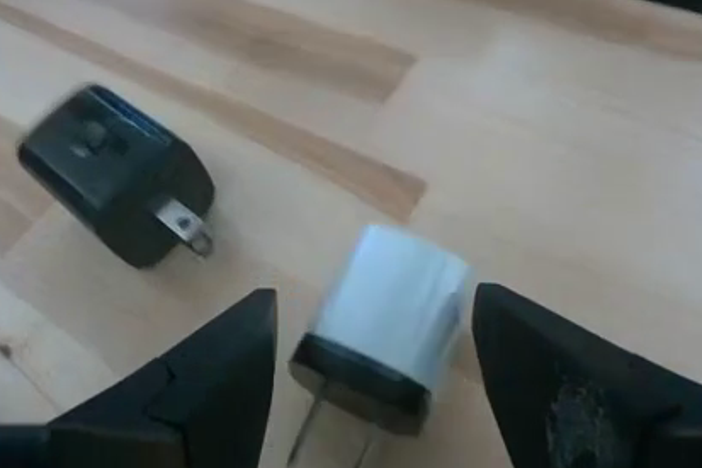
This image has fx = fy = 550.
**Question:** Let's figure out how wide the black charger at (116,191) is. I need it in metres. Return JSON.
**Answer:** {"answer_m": 0.031}

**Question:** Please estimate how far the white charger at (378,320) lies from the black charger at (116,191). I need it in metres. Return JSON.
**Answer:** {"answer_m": 0.071}

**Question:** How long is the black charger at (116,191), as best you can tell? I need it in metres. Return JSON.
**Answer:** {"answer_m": 0.055}

